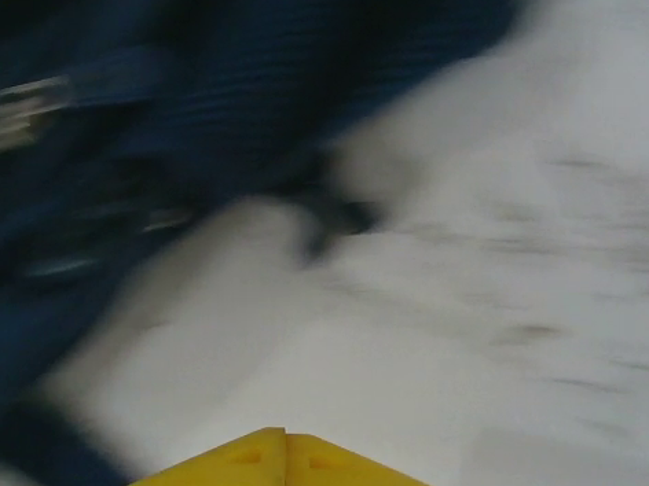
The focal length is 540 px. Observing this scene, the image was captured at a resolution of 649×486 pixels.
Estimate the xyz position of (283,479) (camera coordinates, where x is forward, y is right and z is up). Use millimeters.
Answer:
(72, -6, -32)

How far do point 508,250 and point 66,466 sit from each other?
6.07 inches

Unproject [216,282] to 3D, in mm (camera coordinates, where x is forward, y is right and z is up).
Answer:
(176, -36, -13)

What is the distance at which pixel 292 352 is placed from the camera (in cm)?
16.8

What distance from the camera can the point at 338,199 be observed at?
0.180 metres

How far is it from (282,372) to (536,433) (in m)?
0.075

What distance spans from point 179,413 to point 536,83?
0.159 meters

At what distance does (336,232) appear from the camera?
177 mm

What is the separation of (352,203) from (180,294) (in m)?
0.064

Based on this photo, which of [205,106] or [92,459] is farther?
[92,459]

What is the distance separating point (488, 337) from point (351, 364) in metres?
0.042

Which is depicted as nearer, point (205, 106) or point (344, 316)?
point (205, 106)

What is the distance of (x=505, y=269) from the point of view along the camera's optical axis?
17.0 centimetres

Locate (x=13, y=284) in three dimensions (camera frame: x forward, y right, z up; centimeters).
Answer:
(13.0, -7.8, -1.1)

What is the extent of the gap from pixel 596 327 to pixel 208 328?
0.117m

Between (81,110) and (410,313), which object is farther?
(410,313)

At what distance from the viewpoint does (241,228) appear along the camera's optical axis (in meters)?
0.180

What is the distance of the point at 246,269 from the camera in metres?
0.176

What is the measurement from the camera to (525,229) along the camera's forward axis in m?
0.173

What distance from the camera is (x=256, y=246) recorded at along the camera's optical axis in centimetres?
17.8

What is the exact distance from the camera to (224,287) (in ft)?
0.575
